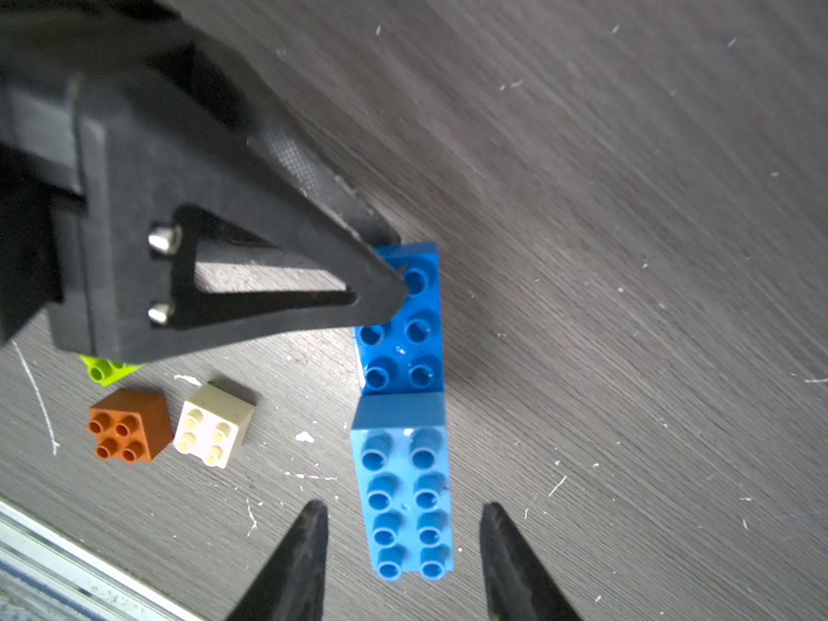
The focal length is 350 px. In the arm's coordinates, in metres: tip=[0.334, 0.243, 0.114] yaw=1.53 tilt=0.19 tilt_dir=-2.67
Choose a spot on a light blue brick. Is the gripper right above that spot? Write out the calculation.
Light blue brick: at (399, 425)
Where the gripper would land: (443, 464)
Gap right in the picture ≈ -0.014 m
Gap up in the picture ≈ 0.012 m
Picture right, in the arm's axes = (cos(yaw), sin(yaw)) = (cos(1.53), sin(1.53)) = (0.041, 0.999)
Picture up, in the arm's axes = (-sin(yaw), cos(yaw)) = (-0.999, 0.041)
Move = gap right × picture right + gap up × picture up = -0.014 × (0.041, 0.999) + 0.012 × (-0.999, 0.041) = (-0.013, -0.013) m
Goal = tip + move = (0.334, 0.243) + (-0.013, -0.013) = (0.321, 0.230) m
Distance to move = √((-0.013)² + (-0.013)²) = 0.018 m
Lined up (within 0.02 m)? 0.018 < 0.02, so yes
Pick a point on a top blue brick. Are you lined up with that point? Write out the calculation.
Top blue brick: at (399, 349)
Where the gripper would land: (443, 464)
Gap right in the picture ≈ -0.016 m
Gap up in the picture ≈ 0.030 m
Picture right, in the arm's axes = (cos(yaw), sin(yaw)) = (cos(1.53), sin(1.53)) = (0.041, 0.999)
Picture up, in the arm's axes = (-sin(yaw), cos(yaw)) = (-0.999, 0.041)
Move = gap right × picture right + gap up × picture up = -0.016 × (0.041, 0.999) + 0.030 × (-0.999, 0.041) = (-0.031, -0.015) m
Goal = tip + move = (0.334, 0.243) + (-0.031, -0.015) = (0.303, 0.228) m
Distance to move = √((-0.031)² + (-0.015)²) = 0.034 m
Lined up (within 0.02 m)? 0.034 ≥ 0.02, so no
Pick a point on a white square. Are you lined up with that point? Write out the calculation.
White square: at (214, 412)
Where the gripper would land: (443, 464)
Gap right in the picture ≈ -0.126 m
Gap up in the picture ≈ -0.027 m (measured parallel to the ground, though from here the point appears above the landing spot)
Picture right, in the arm's axes = (cos(yaw), sin(yaw)) = (cos(1.53), sin(1.53)) = (0.041, 0.999)
Picture up, in the arm's axes = (-sin(yaw), cos(yaw)) = (-0.999, 0.041)
Move = gap right × picture right + gap up × picture up = -0.126 × (0.041, 0.999) + (-0.027) × (-0.999, 0.041) = (0.022, -0.127) m
Goal = tip + move = (0.334, 0.243) + (0.022, -0.127) = (0.356, 0.116) m
Distance to move = √(0.022² + (-0.127)²) = 0.129 m
Lined up (within 0.02 m)? 0.129 ≥ 0.02, so no
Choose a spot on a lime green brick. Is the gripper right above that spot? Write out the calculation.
Lime green brick: at (105, 373)
Where the gripper would land: (443, 464)
Gap right in the picture ≈ -0.177 m
Gap up in the picture ≈ -0.004 m
Picture right, in the arm's axes = (cos(yaw), sin(yaw)) = (cos(1.53), sin(1.53)) = (0.041, 0.999)
Picture up, in the arm's axes = (-sin(yaw), cos(yaw)) = (-0.999, 0.041)
Move = gap right × picture right + gap up × picture up = -0.177 × (0.041, 0.999) + (-0.004) × (-0.999, 0.041) = (-0.003, -0.177) m
Goal = tip + move = (0.334, 0.243) + (-0.003, -0.177) = (0.331, 0.066) m
Distance to move = √((-0.003)² + (-0.177)²) = 0.177 m
Lined up (within 0.02 m)? 0.177 ≥ 0.02, so no
